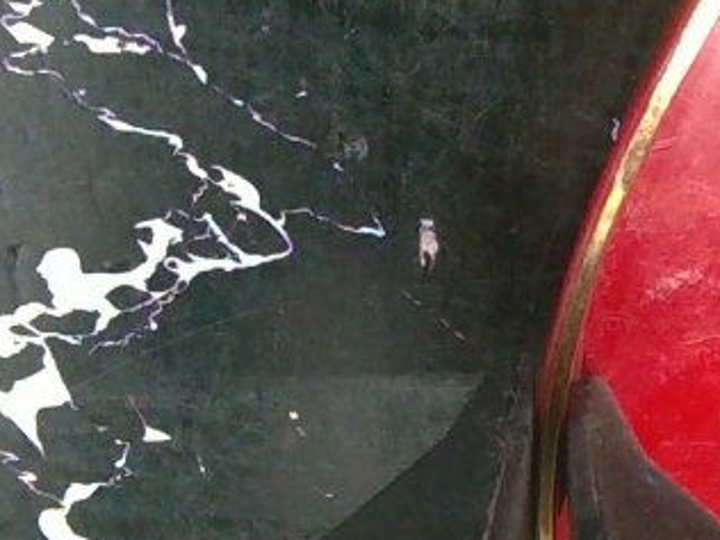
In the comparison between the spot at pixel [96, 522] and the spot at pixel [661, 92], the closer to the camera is the spot at pixel [661, 92].
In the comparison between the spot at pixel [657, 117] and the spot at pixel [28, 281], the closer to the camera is the spot at pixel [657, 117].
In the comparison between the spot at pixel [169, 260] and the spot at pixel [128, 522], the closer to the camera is the spot at pixel [169, 260].
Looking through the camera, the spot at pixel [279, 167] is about 136 millimeters away.
